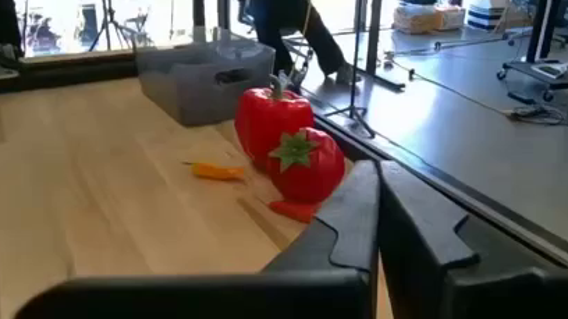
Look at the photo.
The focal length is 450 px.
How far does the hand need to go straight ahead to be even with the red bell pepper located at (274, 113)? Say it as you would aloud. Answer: Three hundred twenty-two millimetres.
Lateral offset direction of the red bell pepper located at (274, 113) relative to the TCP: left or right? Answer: Left.
